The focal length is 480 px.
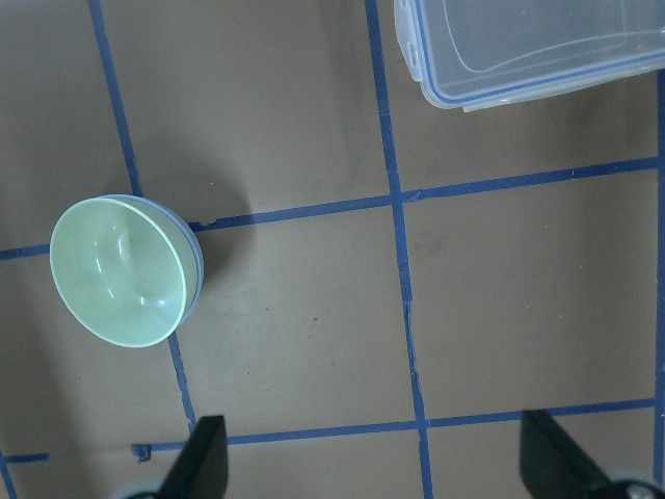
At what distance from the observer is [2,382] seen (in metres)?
0.534

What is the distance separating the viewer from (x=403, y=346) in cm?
49.0

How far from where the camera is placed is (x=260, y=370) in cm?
50.9

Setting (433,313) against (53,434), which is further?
(53,434)

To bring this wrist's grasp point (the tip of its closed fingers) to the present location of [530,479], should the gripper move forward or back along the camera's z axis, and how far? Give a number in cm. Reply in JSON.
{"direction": "back", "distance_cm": 2.2}

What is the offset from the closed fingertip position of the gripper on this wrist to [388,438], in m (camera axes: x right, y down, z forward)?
(0.045, 0.144, 0.358)

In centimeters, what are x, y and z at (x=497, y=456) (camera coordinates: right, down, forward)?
(17.3, 22.1, 51.4)

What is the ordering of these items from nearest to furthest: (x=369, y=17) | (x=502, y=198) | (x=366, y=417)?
1. (x=369, y=17)
2. (x=502, y=198)
3. (x=366, y=417)

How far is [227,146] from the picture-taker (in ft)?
1.488

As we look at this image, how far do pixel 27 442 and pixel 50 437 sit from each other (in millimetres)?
30

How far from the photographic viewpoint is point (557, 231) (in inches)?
17.66

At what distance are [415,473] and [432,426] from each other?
0.061 metres

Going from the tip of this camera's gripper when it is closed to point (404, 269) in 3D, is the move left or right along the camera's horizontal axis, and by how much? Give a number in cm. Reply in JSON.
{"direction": "right", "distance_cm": 5.6}

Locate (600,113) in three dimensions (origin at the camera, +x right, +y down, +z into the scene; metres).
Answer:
(0.233, -0.119, 0.424)

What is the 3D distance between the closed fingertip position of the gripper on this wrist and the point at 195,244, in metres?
0.309

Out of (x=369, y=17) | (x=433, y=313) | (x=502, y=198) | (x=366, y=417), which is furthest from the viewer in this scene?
(x=366, y=417)

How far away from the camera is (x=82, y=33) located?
1.434 ft

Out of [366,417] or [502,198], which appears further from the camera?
[366,417]

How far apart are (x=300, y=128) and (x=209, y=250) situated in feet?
0.493

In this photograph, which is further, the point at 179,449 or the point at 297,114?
the point at 179,449

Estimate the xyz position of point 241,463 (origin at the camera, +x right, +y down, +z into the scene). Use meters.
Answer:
(-0.104, 0.238, 0.539)

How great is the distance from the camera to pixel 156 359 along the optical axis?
515mm

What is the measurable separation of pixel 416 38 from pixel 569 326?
308 millimetres

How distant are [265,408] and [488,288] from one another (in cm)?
26.5

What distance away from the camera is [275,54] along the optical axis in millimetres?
431

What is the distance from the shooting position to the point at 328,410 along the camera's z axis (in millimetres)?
514

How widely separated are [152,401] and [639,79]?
1.870 feet
